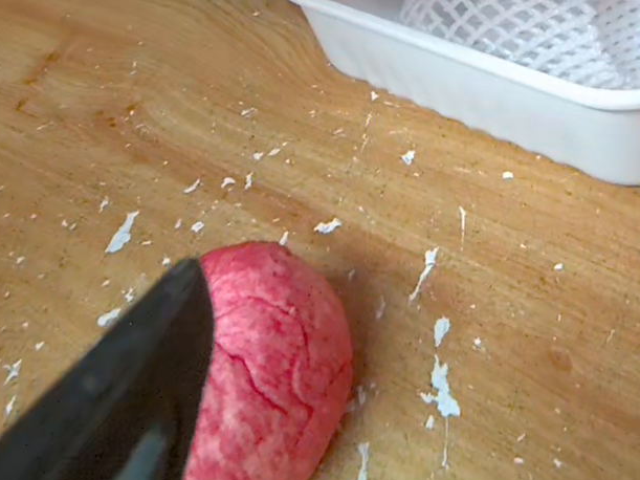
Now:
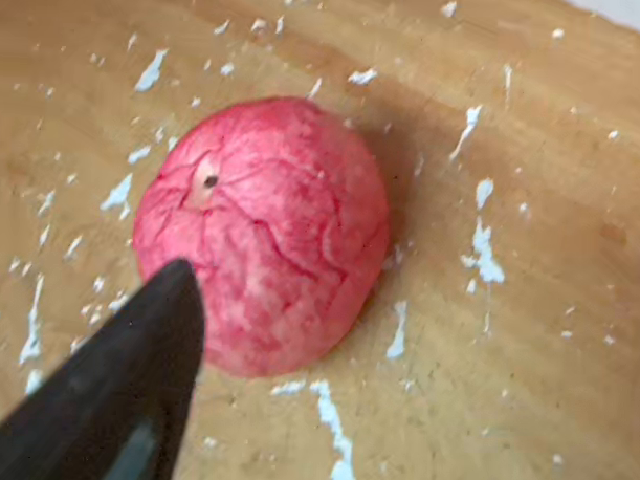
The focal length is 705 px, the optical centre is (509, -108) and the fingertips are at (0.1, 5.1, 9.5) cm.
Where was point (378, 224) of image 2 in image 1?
[343, 363]
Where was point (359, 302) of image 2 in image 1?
[324, 443]
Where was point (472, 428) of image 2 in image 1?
out of view
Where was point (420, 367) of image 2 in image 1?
out of view
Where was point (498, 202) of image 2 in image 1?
[454, 339]
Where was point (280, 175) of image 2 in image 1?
[255, 311]
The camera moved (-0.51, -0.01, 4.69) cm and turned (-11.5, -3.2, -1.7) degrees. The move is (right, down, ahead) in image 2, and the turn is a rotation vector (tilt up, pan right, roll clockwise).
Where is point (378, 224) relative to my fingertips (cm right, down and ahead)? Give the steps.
Match in image 1: (343, 363)
Lens distortion: small, but non-square pixels can throw off triangulation
Depth by eye ≈ 22.0 cm
Right of the camera ≈ -4.1 cm
Down from the camera ≈ 9.7 cm
Offset = (right, down, depth) - fingertips = (-4.1, 9.7, 22.0) - (0.1, 5.1, 9.5) = (-4.2, 4.6, 12.5) cm
Between the fingers? no
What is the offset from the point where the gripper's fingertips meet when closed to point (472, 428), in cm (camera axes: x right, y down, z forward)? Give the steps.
Match in image 1: out of view, so can't triangulate
Depth by eye ≈ 20.0 cm
Right of the camera ≈ -1.0 cm
Down from the camera ≈ 14.2 cm
Offset = (right, down, depth) - fingertips = (-1.0, 14.2, 20.0) - (0.1, 5.1, 9.5) = (-1.1, 9.1, 10.5) cm
Between the fingers? no
